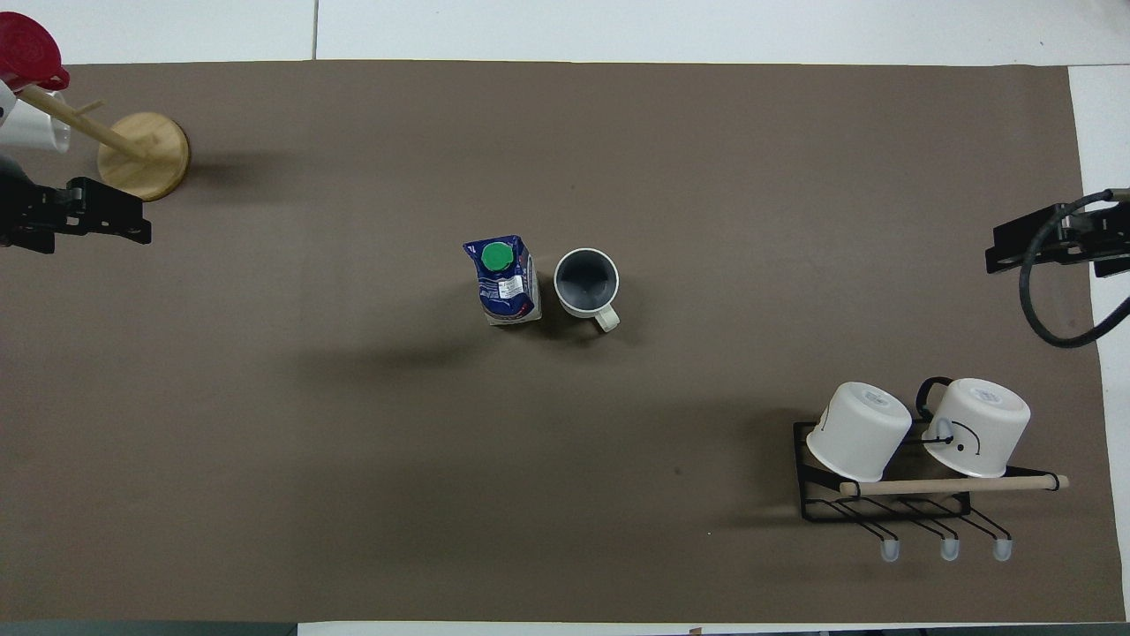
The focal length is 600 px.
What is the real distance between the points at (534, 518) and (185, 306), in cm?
57.3
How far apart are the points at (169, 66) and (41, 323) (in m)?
0.41
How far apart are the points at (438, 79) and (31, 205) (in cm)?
55.8
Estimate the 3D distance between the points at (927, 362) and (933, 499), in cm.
18.7
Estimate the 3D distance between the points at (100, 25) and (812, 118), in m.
1.08
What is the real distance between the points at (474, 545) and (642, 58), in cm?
73.9
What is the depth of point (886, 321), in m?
0.85
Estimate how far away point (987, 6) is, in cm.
91.5
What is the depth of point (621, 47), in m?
0.91
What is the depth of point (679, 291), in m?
0.86
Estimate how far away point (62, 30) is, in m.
0.92
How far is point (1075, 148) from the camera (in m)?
0.88
